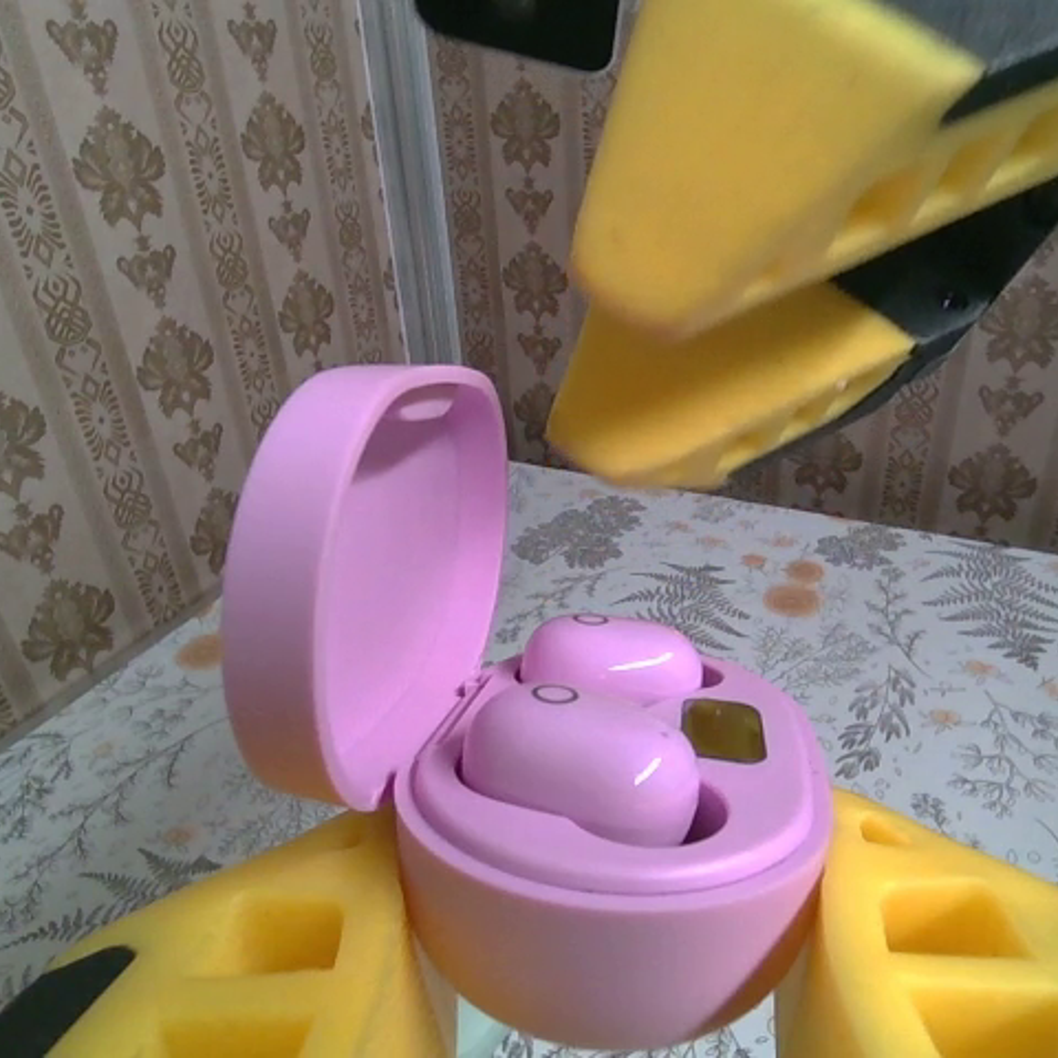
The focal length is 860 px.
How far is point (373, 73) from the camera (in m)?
0.741
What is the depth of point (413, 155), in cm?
77.6
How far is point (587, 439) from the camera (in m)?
0.127
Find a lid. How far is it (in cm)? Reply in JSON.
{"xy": [362, 567], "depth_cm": 8.5}
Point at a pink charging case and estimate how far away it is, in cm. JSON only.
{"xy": [583, 937], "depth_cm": 6.1}
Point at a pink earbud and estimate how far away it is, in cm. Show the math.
Location: (589, 759)
Endpoints: (473, 720), (698, 798)
Apparent span = √((698 - 473)² + (798 - 720)²) = 238 px
Actual span ≈ 2.0 cm
Distance from the camera = focal length × actual span / apparent span = 860 × 2.0 / 238 = 7.2 cm
